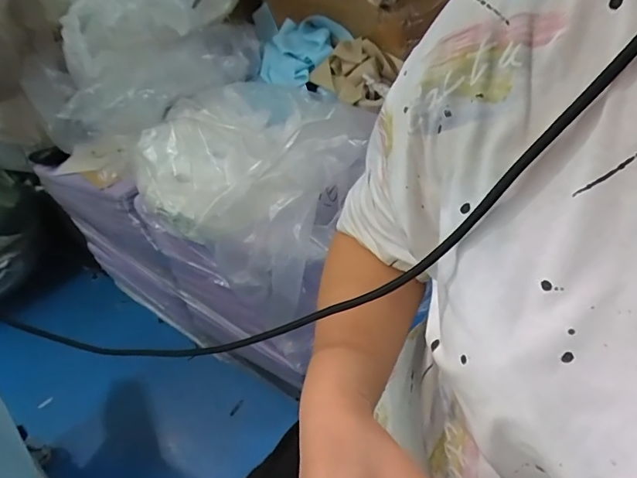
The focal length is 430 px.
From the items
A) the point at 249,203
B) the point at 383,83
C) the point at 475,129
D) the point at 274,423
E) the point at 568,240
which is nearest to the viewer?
the point at 568,240

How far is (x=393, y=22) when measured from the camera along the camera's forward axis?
88.4 centimetres

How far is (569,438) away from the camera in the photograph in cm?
20.1

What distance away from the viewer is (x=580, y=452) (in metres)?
0.199

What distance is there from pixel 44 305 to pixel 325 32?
1055 mm

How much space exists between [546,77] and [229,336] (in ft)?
2.985

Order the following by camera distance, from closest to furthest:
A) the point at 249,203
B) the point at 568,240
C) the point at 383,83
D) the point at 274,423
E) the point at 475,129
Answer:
the point at 568,240, the point at 475,129, the point at 249,203, the point at 383,83, the point at 274,423

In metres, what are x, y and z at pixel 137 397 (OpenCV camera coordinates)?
(-0.449, 0.394, 1.075)

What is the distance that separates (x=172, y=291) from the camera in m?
0.991

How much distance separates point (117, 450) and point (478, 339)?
3.416 feet

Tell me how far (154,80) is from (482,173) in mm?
798

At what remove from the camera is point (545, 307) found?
205mm

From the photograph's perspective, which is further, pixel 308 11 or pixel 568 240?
pixel 308 11

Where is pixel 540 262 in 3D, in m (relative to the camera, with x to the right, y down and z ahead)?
(0.106, 0.011, 0.207)

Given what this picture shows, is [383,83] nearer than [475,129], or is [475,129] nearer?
[475,129]

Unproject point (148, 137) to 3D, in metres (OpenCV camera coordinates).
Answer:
(-0.292, -0.175, 0.745)

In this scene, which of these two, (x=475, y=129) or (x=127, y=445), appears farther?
(x=127, y=445)

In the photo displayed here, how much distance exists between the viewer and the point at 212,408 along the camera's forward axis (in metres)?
1.042

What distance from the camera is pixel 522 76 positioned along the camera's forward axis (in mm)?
202

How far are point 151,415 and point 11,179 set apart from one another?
69.6cm

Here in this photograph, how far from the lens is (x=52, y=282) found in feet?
4.177

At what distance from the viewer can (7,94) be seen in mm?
1033

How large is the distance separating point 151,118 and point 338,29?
43.4 centimetres
